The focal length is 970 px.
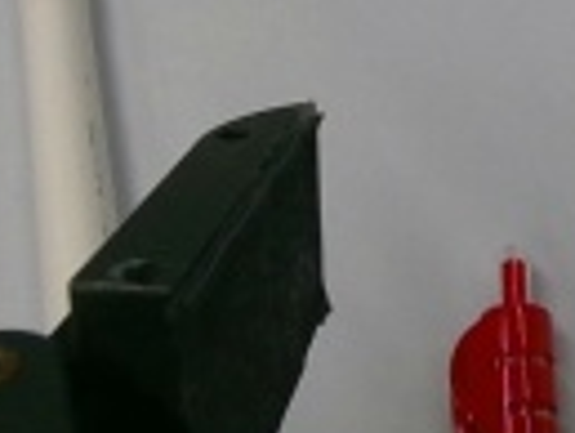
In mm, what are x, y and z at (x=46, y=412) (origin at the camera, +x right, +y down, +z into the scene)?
(-14, 12, 68)

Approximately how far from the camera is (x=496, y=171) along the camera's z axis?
6.75 inches

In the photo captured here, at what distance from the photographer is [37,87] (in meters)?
0.193

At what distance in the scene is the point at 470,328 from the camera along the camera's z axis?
150 millimetres

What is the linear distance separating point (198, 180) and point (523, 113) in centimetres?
10.4

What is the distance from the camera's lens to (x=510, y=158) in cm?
17.2

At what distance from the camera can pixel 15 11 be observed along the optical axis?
8.47 inches

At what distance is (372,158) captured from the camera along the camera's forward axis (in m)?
0.179

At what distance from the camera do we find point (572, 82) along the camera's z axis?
17.6cm

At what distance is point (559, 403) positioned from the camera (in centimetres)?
14.9

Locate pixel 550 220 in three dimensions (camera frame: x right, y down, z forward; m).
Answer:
(0.045, 0.001, 0.164)

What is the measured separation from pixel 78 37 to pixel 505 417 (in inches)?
4.36

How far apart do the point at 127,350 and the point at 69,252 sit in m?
0.105

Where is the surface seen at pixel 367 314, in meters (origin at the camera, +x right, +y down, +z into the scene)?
(0.014, 0.016, 0.164)

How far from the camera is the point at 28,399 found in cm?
6.9
